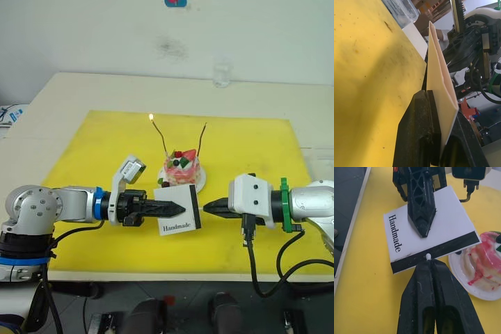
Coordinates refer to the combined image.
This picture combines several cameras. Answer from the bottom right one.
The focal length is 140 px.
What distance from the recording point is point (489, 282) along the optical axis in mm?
204

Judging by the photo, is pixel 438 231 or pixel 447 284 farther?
pixel 438 231

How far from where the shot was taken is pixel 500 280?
0.192m

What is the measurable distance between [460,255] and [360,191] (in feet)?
0.813

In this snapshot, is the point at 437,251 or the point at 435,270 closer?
the point at 435,270

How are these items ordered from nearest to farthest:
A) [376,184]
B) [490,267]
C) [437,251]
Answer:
1. [437,251]
2. [490,267]
3. [376,184]

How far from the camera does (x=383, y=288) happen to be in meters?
0.191

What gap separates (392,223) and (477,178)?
124 mm

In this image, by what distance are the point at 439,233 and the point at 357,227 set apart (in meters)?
0.166

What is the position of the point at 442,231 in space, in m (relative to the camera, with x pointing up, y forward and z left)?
(0.019, 0.130, -0.024)

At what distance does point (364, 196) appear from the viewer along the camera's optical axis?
11.07 inches

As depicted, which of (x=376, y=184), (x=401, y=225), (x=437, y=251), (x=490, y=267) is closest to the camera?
(x=437, y=251)

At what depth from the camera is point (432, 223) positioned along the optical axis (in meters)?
0.136

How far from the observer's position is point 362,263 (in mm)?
203

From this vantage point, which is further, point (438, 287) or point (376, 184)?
point (376, 184)

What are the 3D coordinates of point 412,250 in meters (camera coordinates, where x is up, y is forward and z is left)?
(0.000, 0.133, 0.005)

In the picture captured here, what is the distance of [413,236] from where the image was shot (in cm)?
13.8

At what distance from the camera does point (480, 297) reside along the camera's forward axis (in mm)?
216

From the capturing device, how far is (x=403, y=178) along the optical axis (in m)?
0.161

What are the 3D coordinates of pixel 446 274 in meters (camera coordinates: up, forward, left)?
(-0.013, 0.072, -0.016)

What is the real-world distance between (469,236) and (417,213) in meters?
0.055

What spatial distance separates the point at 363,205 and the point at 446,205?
0.192 m
